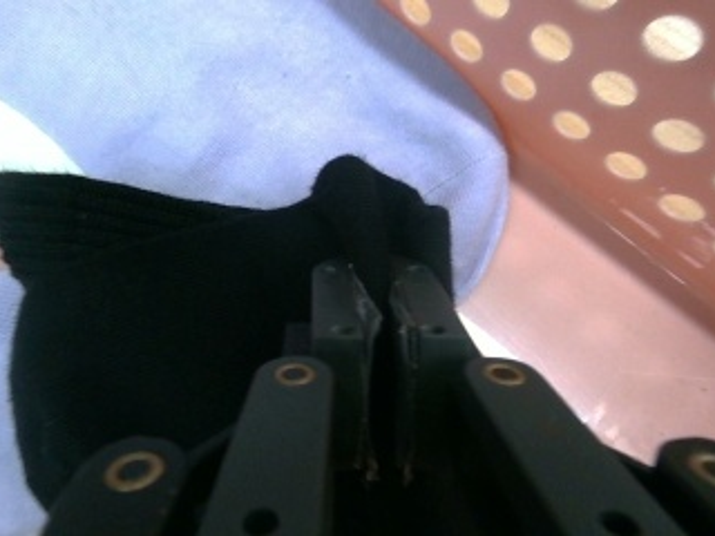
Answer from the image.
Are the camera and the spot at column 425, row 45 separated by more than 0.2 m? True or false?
False.
